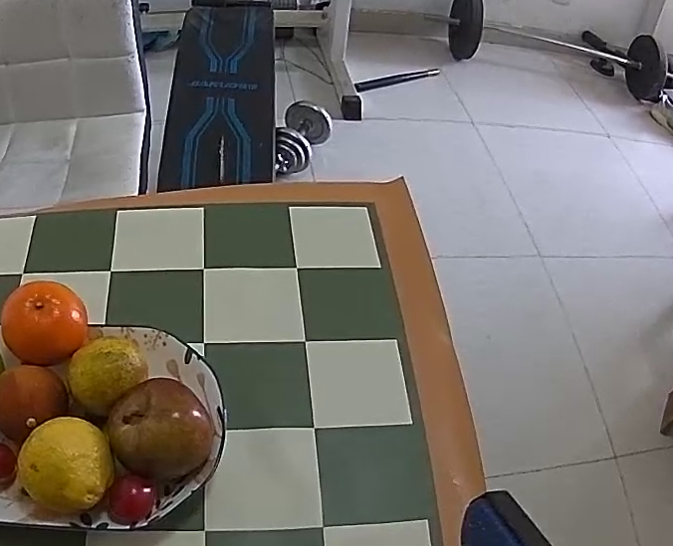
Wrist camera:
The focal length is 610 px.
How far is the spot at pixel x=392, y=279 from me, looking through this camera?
about 0.53 metres
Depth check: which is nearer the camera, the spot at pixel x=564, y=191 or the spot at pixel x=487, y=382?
the spot at pixel x=487, y=382
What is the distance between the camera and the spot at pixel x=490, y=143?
about 1.94 metres
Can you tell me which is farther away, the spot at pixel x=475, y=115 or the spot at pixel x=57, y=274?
the spot at pixel x=475, y=115
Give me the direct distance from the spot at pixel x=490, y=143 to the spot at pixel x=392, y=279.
about 1.54 metres
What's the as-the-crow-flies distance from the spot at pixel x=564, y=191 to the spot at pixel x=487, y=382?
about 0.81 metres
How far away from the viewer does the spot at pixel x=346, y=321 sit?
about 0.50 metres
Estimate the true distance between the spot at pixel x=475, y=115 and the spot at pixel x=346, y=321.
about 1.71 metres
